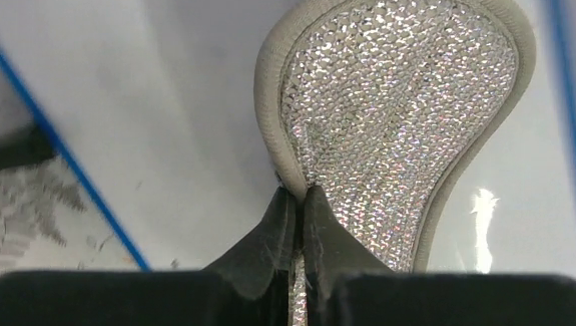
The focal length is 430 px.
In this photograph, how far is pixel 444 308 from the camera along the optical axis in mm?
33

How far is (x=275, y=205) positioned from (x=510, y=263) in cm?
13.5

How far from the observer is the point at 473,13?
11.6 centimetres

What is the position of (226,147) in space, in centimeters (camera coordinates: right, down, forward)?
(-2.7, -0.7, 19.4)

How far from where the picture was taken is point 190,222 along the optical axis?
0.22 meters

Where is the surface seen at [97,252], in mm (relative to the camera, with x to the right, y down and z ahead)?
(-102, 47, 237)

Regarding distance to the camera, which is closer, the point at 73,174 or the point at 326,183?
the point at 326,183

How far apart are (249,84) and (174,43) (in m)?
0.03

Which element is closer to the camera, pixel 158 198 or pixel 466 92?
pixel 466 92

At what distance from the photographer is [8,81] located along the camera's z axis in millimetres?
203

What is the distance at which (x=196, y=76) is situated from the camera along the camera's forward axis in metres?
0.18

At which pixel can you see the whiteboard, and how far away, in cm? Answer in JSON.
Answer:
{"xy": [144, 67], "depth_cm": 17.8}

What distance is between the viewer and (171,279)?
1.39 inches

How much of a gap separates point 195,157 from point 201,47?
2.03 inches

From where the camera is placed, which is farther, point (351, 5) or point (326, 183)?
point (326, 183)

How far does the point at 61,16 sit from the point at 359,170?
0.431 ft

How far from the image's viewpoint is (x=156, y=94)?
184 millimetres

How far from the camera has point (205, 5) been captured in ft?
0.53
